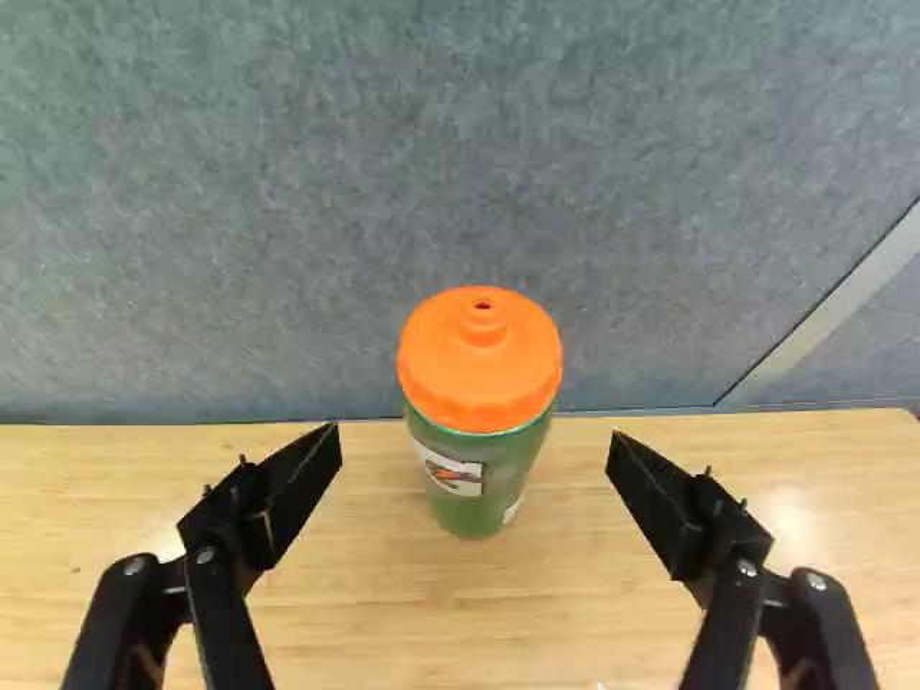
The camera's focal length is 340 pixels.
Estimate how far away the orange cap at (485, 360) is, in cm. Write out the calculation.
Actual size ≈ 6.5 cm
Edges: (397, 360), (561, 360)
Size in pixels = 561 − 397 = 164 px
Depth = focal length × actual size / size in pixels = 340 × 6.5 / 164 = 13.5 cm
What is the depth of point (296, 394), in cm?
34.2
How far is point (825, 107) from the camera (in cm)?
16.8
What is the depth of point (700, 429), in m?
0.343
